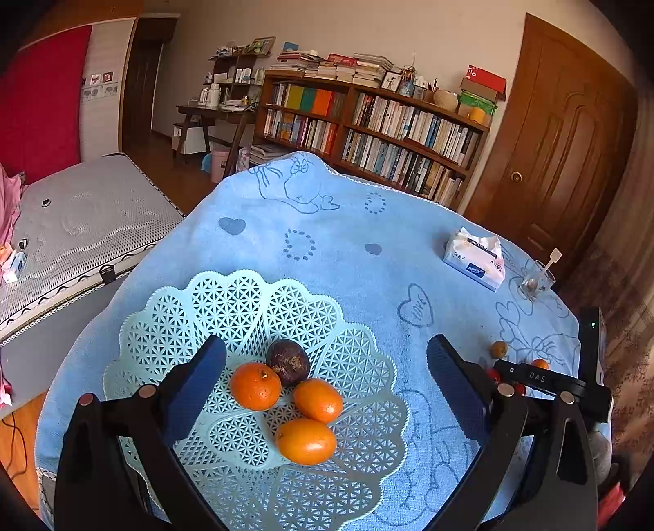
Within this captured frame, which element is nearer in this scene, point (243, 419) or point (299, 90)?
point (243, 419)

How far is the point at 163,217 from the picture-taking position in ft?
3.087

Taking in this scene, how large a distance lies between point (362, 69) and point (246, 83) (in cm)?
129.7

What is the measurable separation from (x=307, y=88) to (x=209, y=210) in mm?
1698

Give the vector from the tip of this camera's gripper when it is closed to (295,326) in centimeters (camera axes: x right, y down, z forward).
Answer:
(-2.7, 2.1, 10.3)

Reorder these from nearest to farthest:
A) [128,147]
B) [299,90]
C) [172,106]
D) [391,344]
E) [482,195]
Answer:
[391,344]
[482,195]
[299,90]
[128,147]
[172,106]

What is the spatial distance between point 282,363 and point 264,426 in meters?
0.055

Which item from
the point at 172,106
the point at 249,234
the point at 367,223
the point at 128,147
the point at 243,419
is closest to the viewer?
the point at 243,419

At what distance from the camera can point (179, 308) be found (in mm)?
179

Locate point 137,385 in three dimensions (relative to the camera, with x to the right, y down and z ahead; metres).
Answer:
(-0.127, 0.080, 0.122)

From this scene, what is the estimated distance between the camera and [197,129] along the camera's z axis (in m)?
2.379

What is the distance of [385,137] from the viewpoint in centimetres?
127.5

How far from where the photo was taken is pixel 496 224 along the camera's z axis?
1243 millimetres

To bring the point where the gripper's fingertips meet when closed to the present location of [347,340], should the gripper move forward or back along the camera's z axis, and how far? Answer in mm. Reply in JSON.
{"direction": "forward", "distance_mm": 93}

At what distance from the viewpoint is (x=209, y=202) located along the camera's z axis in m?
0.305

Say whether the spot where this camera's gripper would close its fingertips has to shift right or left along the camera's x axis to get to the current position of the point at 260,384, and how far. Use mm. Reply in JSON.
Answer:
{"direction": "left", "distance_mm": 45}

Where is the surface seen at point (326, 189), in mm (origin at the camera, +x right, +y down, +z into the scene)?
(5, -166, 515)

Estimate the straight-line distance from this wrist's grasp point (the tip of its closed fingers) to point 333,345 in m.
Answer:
0.104

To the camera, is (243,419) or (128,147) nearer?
(243,419)

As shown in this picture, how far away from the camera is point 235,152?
6.090 feet

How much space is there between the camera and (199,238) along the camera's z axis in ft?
0.838

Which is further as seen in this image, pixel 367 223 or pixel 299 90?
pixel 299 90

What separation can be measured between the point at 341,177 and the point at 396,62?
3.925 ft

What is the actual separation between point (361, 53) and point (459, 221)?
1382mm

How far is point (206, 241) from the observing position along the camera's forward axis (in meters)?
0.255

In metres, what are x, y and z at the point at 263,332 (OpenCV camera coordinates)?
(-0.058, 0.061, 0.228)

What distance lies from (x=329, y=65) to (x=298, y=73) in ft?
0.806
